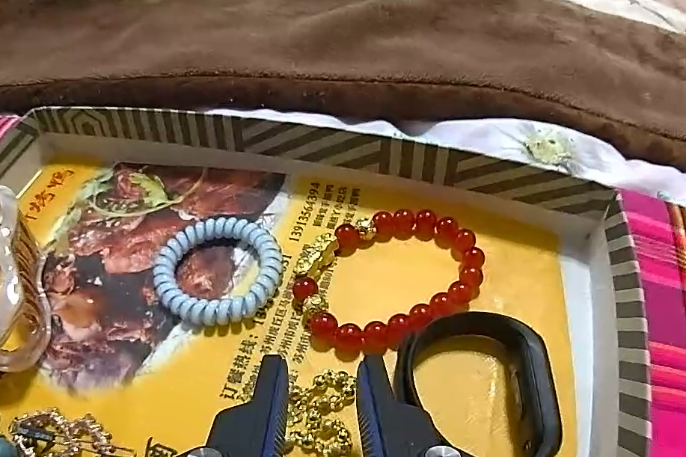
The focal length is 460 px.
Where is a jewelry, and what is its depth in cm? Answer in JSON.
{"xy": [191, 309], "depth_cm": 17.1}
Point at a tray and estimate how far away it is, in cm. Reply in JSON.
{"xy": [639, 295], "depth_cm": 13.2}
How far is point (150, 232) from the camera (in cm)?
20.8
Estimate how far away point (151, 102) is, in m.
0.363
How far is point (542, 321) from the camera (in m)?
0.168
